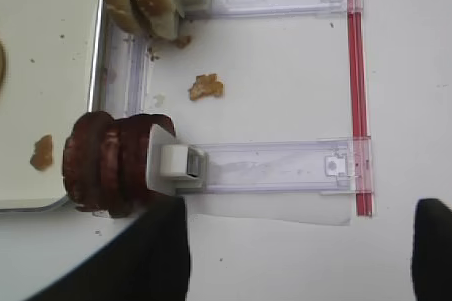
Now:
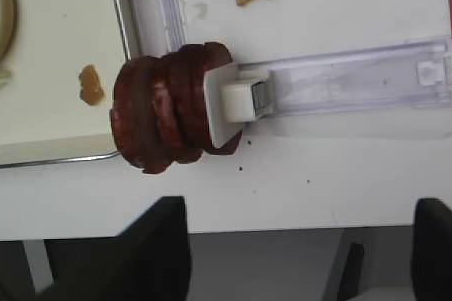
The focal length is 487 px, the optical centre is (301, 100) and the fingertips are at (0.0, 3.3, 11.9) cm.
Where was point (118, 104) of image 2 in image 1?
[75, 134]
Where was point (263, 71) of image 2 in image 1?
[200, 149]
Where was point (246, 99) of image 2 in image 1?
[181, 156]
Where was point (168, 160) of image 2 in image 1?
[101, 204]
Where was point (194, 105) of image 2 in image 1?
[137, 152]
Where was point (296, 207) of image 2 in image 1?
[208, 287]
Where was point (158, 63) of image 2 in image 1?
[114, 121]
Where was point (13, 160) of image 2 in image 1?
out of view
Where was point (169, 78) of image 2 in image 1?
[121, 130]
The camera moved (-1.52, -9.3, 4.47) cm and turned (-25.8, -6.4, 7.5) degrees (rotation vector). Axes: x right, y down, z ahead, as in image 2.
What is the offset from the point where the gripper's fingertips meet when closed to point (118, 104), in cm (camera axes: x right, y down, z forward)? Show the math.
In image 1: (75, 134)
Lens distortion: small
Without the rotation = (75, 134) rotated by (25.8, 6.4, -7.5) degrees = (119, -63)
Shift in y = -63 − 104 = -167 px
Pixels from centre = -63 − 100 = -163 px
Depth = (focal length × move down − pixels from centre × move ahead) / shift = (487 × (-9.3) − (-163) × 4.47) / (-167) = (-4529.1 − (-728.61)) / (-167) = -3800.49 / (-167) = 22.8 cm
Right of the camera = (x − centre x) × depth / focal length = (118 − 301) × 22.8 / 487 = -8.6 cm
Down from the camera = (y − centre y) × depth / focal length = (104 − 100) × 22.8 / 487 = 0.2 cm
From the fingertips = (right, down, depth) − fingertips = (-8.6, 0.2, 22.8) − (0.0, 3.3, 11.9) = (-8.6, -3.1, 10.9) cm
Between the fingers? no
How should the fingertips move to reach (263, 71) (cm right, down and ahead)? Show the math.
In image 1: (200, 149)
Lens distortion: small
Without the rotation = (200, 149) rotated by (25.8, 6.4, -7.5) degrees = (245, -66)
Shift in y = -66 − 71 = -137 px
Pixels from centre = -66 − 100 = -166 px
Depth = (focal length × move down − pixels from centre × move ahead) / shift = (487 × (-9.3) − (-166) × 4.47) / (-137) = (-4529.1 − (-742.02)) / (-137) = -3787.08 / (-137) = 27.6 cm
Right of the camera = (x − centre x) × depth / focal length = (263 − 301) × 27.6 / 487 = -2.2 cm
Down from the camera = (y − centre y) × depth / focal length = (71 − 100) × 27.6 / 487 = -1.6 cm
From the fingertips = (right, down, depth) − fingertips = (-2.2, -1.6, 27.6) − (0.0, 3.3, 11.9) = (-2.2, -4.9, 15.7) cm
Between the fingers? no
